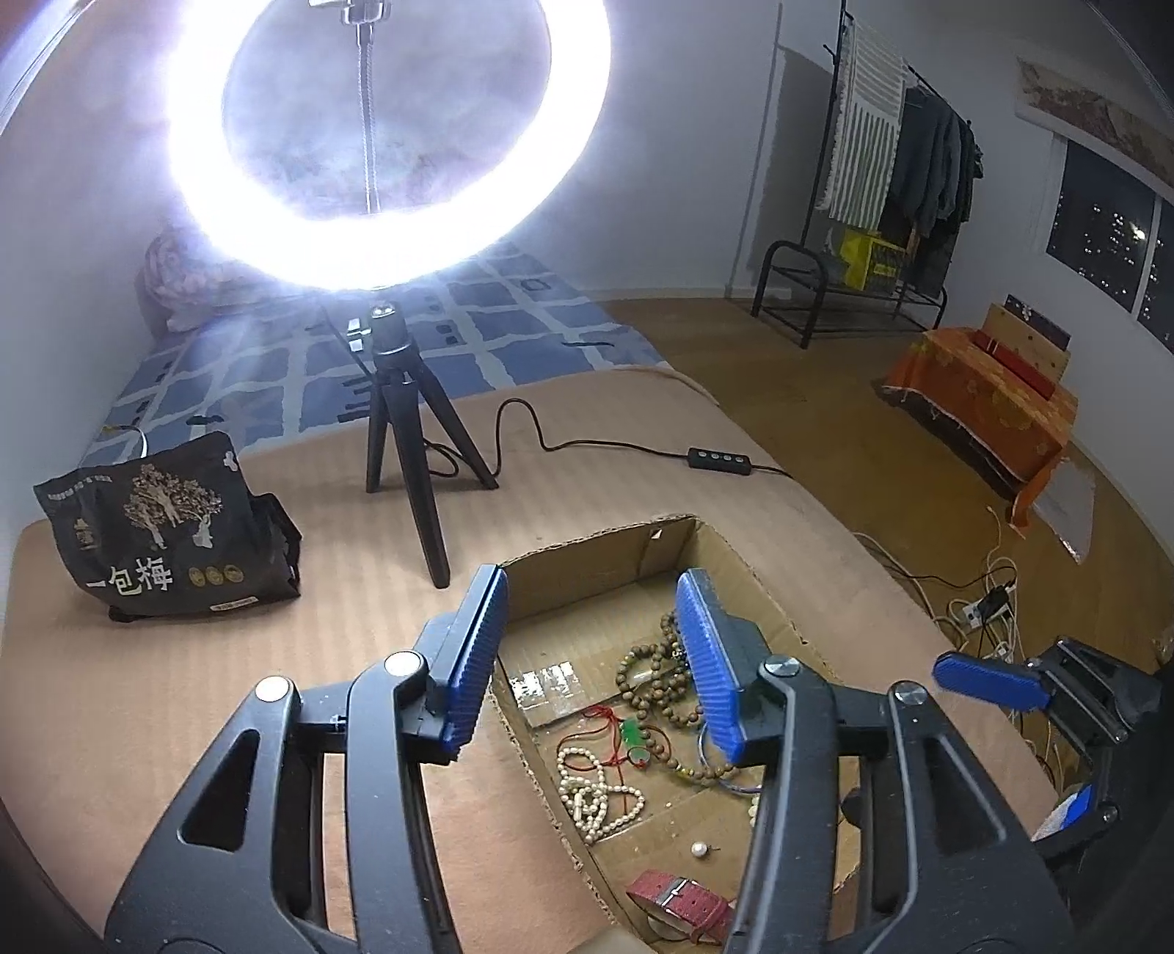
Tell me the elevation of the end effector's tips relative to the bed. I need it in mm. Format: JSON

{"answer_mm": 176}

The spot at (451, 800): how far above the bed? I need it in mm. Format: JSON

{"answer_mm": 0}

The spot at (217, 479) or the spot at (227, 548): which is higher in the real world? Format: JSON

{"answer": "spot at (217, 479)"}

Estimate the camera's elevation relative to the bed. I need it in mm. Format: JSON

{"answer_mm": 285}

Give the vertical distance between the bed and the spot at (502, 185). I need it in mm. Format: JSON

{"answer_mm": 266}

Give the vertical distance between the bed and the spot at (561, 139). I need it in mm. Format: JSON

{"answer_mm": 294}

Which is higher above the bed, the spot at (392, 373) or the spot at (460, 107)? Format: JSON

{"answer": "spot at (460, 107)"}

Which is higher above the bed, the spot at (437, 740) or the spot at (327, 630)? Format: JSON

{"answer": "spot at (437, 740)"}

